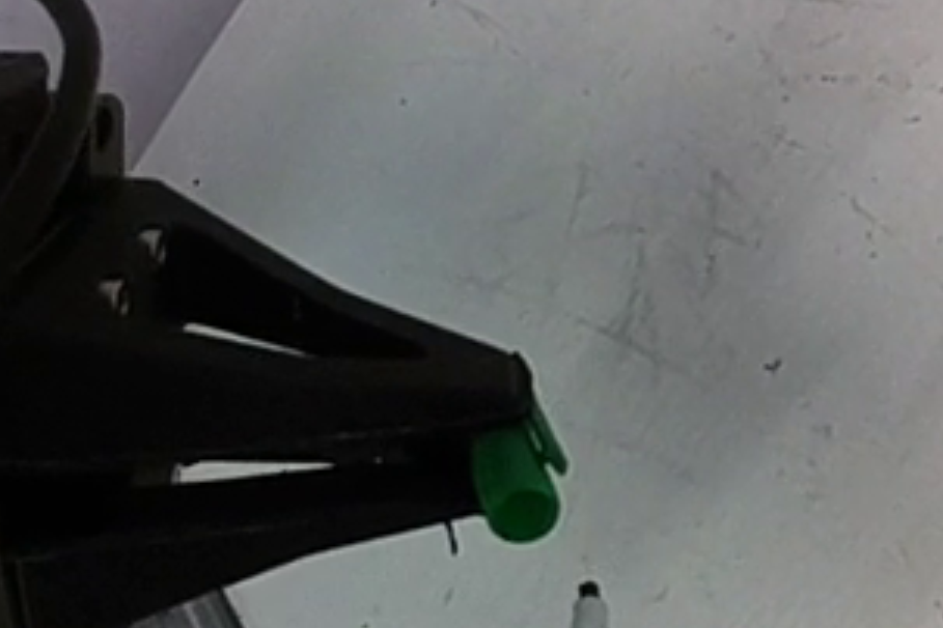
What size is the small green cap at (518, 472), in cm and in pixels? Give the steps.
Actual size ≈ 1.8 cm
Endpoints: (500, 431), (545, 533)
Apparent size = √((545 - 500)² + (533 - 431)²) = 111 px
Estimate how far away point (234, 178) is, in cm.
51.0
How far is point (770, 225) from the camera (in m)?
0.308
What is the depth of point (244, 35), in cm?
55.6
